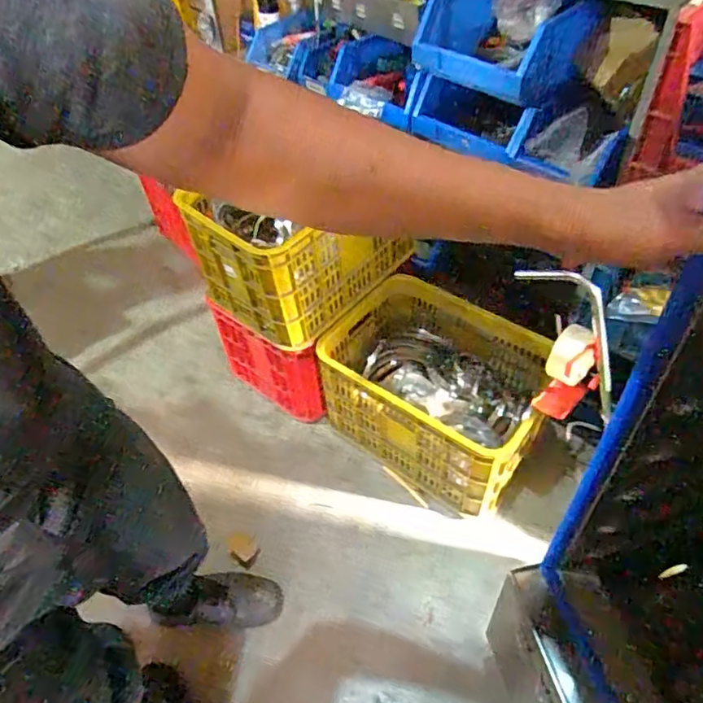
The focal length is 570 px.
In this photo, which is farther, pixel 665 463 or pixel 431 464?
pixel 431 464

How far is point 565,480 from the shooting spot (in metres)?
1.473

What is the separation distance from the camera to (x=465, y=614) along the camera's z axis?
4.110 feet

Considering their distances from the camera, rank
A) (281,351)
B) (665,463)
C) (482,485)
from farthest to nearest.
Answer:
(281,351) > (482,485) > (665,463)

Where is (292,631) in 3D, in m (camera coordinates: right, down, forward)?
(-0.130, 0.618, 1.247)

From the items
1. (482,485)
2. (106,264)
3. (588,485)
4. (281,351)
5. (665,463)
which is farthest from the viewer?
(106,264)

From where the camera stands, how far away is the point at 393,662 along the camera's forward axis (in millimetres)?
1198

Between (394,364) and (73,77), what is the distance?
4.128 feet

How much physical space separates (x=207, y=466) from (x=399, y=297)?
2.337 feet

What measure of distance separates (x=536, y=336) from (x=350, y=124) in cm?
111.3

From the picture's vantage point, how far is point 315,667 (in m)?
1.206

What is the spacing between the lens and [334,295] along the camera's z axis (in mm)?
1404

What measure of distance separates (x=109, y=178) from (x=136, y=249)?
405mm

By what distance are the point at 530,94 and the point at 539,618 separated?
1057 mm

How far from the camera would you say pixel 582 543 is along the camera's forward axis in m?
0.784

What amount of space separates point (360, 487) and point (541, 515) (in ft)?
1.503

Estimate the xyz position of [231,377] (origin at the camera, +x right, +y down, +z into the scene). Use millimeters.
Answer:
(-371, 79, 1747)

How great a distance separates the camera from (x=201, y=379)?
1.758 m

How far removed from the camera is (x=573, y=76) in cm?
117.8

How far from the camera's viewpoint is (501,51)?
1.343 m

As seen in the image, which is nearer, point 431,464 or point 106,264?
point 431,464

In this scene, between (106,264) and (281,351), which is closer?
(281,351)

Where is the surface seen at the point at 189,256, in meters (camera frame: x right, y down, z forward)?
(-0.649, -0.379, 2.262)
